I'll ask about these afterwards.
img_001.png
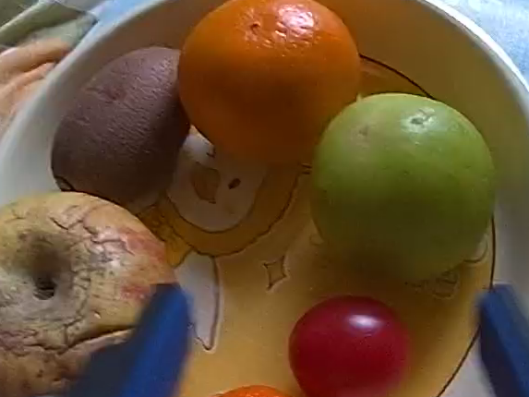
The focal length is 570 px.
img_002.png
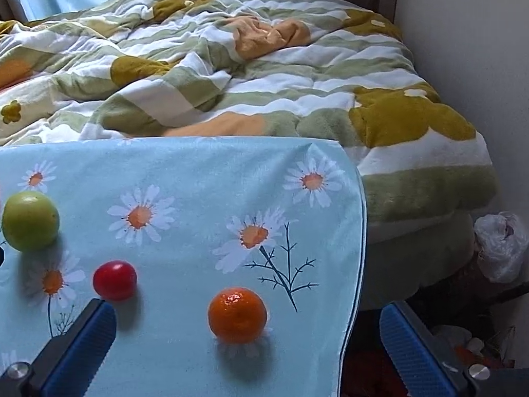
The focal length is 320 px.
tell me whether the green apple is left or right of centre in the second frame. Left.
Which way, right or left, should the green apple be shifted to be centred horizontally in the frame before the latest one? Left.
